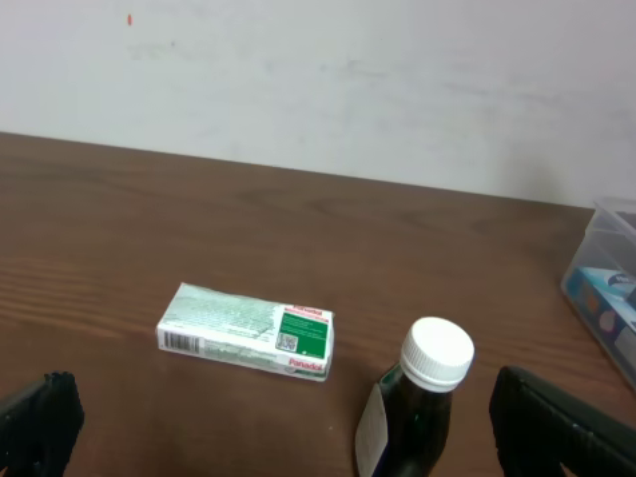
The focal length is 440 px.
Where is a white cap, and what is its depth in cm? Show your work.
Position in the image: (437, 354)
Opposite edges: (422, 388), (450, 323)
Span in the image = √((450 - 422)² + (388 - 323)²) = 71 px
Actual span ≈ 3.3 cm
Depth = focal length × actual span / span in the image = 440 × 3.3 / 71 = 20.5 cm
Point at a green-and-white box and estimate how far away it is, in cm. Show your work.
Position in the image: (233, 329)
Opposite edges: (163, 315), (331, 347)
Span in the image = √((331 - 163)² + (347 - 315)²) = 171 px
Actual span ≈ 12.1 cm
Depth = focal length × actual span / span in the image = 440 × 12.1 / 171 = 31.1 cm
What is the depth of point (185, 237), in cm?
44.7
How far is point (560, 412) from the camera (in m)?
0.073
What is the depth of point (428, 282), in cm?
42.7
